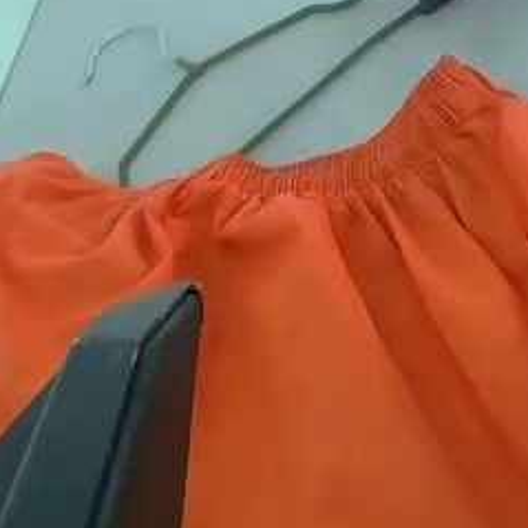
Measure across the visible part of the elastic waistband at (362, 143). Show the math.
Actual size ≈ 10.7 cm
Edges: (251, 193), (493, 85)
Size in pixels = √((493 − 251)² + (193 − 85)²) = 265 px
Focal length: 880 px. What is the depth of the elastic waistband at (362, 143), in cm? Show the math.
Depth = focal length × actual size ÷ size in pixels = 880 × 10.7 ÷ 265 = 35.5 cm
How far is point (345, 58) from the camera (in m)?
0.435
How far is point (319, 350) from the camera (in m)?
0.285
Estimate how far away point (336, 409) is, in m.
0.269
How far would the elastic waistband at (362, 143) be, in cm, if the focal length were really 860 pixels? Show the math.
Depth = focal length × actual size ÷ size in pixels = 860 × 10.7 ÷ 265 = 34.7 cm
